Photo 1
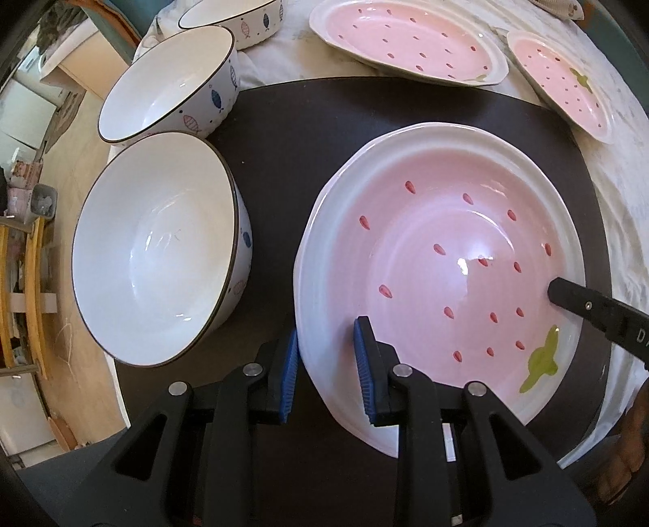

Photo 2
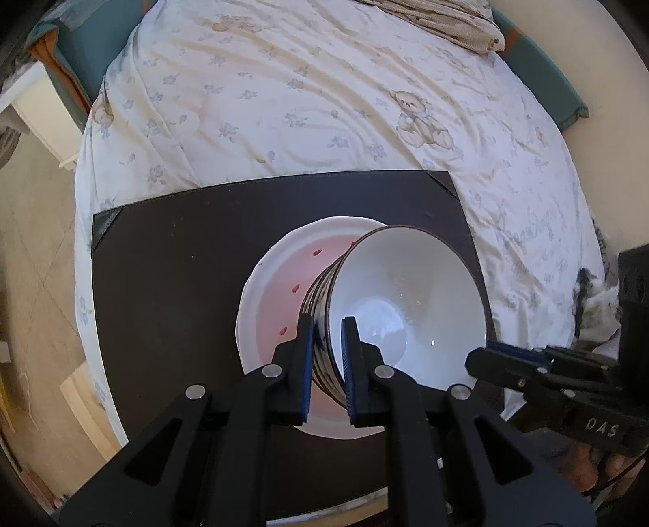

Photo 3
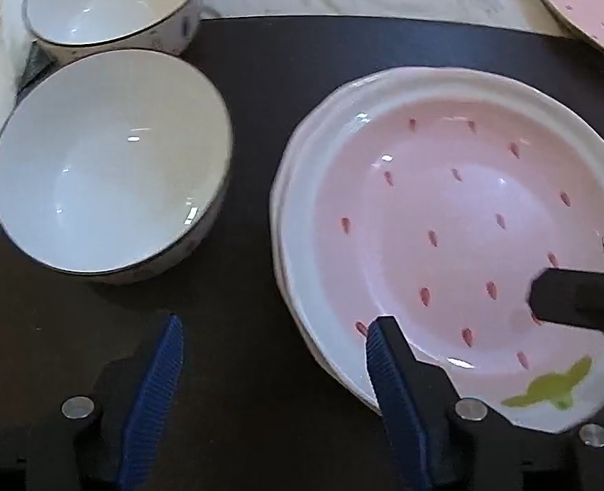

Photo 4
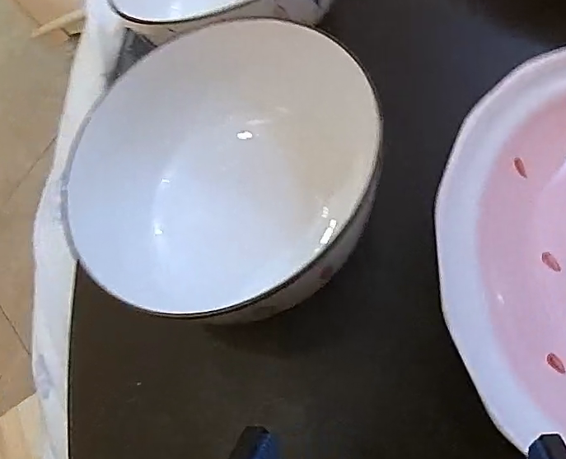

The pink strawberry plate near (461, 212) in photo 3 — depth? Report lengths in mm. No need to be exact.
Approx. 218 mm
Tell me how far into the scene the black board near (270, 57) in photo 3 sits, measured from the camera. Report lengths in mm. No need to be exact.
Approx. 265 mm
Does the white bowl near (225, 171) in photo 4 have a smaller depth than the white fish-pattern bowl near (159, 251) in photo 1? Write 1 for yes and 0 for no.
0
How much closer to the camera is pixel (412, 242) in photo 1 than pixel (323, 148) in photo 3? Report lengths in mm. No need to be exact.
40 mm
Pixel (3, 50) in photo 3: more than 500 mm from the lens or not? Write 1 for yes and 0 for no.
0
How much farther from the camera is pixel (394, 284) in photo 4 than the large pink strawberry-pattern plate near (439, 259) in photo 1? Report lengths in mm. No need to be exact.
38 mm
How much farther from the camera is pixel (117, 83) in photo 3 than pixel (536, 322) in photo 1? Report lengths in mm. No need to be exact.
52 mm
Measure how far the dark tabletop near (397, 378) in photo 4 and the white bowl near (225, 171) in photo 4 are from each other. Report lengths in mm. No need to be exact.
Approx. 107 mm
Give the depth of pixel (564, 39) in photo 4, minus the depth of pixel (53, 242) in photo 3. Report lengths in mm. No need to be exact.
40 mm
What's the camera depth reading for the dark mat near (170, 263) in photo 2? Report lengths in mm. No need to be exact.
Approx. 213 mm
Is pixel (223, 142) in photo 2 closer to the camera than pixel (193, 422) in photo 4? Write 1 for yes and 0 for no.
0
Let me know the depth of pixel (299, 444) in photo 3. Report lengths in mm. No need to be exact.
Approx. 196 mm
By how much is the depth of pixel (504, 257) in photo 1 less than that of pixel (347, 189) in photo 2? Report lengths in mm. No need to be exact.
127 mm
